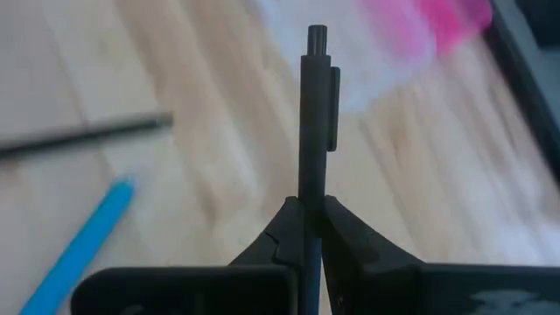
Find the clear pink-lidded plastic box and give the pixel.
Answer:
(411, 35)

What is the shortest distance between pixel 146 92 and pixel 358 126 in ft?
0.579

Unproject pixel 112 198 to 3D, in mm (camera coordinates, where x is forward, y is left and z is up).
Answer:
(169, 101, -23)

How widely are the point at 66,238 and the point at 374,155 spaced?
236 millimetres

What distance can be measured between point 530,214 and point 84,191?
0.435 m

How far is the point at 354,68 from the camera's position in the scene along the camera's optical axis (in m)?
0.267

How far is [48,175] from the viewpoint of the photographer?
168mm

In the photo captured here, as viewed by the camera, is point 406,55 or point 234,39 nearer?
point 234,39

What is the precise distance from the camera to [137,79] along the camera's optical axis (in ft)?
0.649

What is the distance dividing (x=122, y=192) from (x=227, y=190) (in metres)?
0.066

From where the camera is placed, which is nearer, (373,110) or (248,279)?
(248,279)

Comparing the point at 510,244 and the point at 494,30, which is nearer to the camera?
the point at 510,244

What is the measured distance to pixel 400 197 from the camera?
25.9 centimetres

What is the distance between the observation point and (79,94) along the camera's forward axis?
183 mm

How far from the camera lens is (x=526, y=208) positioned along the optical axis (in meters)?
0.321

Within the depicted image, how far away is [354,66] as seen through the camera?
10.53 inches

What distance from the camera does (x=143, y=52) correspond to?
0.666 feet

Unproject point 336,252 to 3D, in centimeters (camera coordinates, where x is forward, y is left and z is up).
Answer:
(7.2, -1.4, -2.4)
